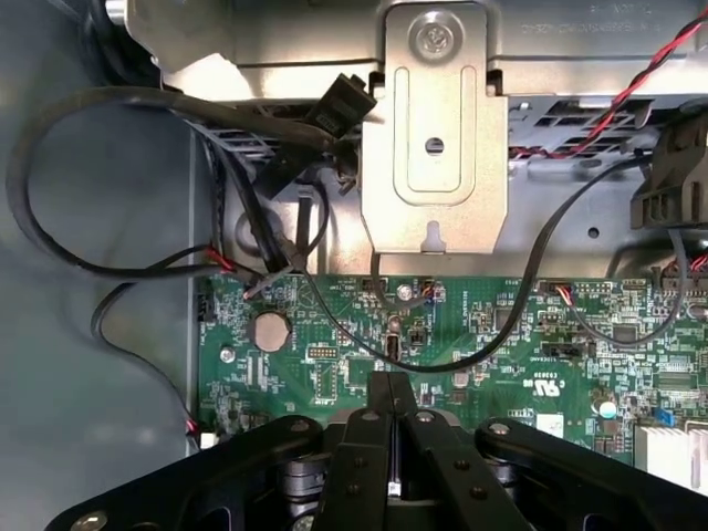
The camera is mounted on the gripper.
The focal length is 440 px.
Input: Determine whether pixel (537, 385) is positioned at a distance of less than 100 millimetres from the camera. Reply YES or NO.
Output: NO
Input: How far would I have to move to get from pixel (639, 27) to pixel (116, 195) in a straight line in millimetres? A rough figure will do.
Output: I get 195 millimetres.
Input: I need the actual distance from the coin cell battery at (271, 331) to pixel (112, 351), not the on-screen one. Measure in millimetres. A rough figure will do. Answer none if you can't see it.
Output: Best guess: 79 millimetres.
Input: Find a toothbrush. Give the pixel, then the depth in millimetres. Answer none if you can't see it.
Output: none
